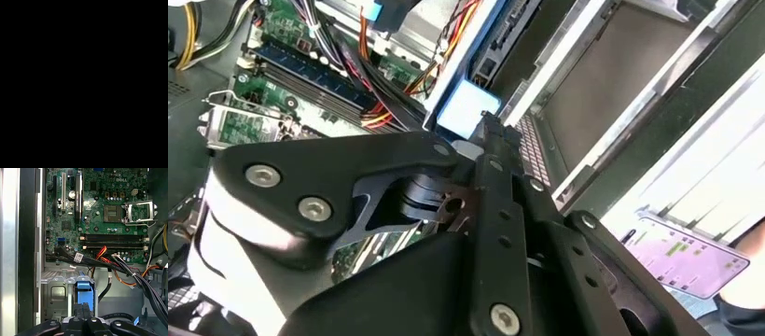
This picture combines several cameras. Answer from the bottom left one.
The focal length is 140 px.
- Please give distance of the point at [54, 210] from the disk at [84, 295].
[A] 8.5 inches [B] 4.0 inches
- A
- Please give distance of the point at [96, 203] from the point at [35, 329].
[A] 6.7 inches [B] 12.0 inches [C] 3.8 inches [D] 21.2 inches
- B
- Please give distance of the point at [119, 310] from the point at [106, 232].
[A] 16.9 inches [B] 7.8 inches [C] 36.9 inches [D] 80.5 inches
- B
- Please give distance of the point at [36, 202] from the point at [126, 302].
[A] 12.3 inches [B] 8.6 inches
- A
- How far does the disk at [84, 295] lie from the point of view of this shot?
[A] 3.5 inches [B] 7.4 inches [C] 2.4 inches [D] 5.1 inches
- B
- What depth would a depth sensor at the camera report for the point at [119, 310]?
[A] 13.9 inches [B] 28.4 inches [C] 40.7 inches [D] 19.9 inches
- A
